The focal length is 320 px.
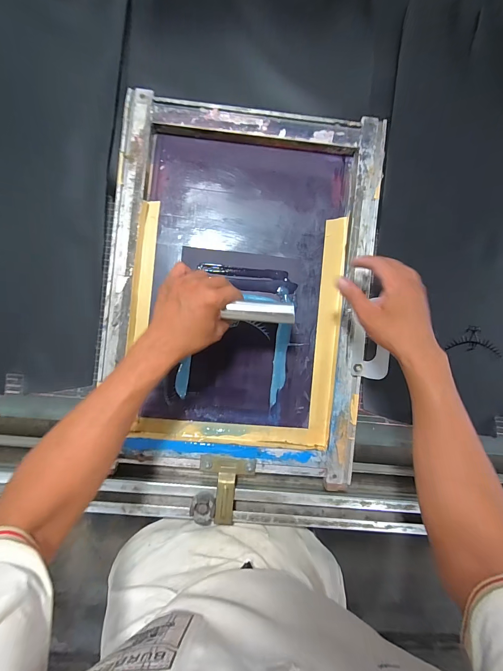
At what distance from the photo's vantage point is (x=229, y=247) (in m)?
0.512

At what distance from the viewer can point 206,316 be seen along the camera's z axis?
0.364 metres

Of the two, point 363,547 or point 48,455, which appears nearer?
point 48,455

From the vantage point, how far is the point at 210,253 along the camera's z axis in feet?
1.676

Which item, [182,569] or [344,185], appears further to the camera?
[344,185]

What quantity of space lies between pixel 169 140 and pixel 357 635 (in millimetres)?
645

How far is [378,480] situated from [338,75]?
667mm

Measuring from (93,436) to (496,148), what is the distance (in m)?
0.754

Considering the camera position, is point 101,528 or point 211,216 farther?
point 101,528

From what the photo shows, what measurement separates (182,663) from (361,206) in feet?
1.800

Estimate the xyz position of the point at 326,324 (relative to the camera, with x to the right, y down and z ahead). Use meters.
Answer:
(0.124, -0.019, 0.523)

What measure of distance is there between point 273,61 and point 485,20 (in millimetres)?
358

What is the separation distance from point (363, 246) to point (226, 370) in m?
0.291

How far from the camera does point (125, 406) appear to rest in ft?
1.096

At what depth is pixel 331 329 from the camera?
52.1cm

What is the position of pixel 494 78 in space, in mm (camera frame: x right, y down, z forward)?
(419, -443, 550)

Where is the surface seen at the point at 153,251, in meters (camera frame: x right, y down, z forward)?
(-0.156, -0.133, 0.507)

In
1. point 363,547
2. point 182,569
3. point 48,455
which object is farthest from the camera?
point 363,547

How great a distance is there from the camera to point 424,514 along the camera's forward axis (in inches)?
13.42

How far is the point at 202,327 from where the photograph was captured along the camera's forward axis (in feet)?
1.205

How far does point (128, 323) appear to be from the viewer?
0.483 m

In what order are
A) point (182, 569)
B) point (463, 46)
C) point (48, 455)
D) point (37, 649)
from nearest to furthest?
point (37, 649)
point (48, 455)
point (182, 569)
point (463, 46)

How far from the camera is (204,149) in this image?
0.504 m
